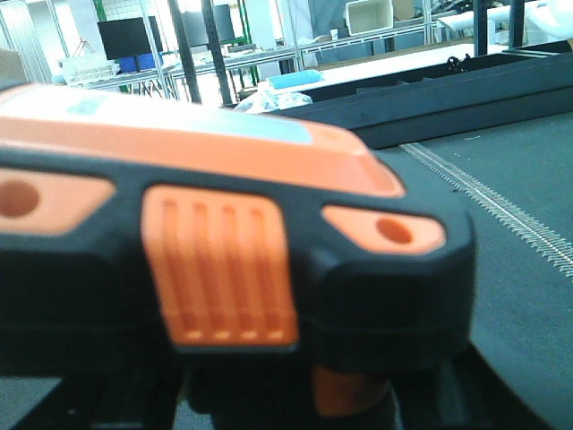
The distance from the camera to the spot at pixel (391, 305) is 6.3 cm.
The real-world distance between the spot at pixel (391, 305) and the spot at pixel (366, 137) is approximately 66.3 cm.
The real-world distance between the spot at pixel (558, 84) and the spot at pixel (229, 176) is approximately 77.0 cm.
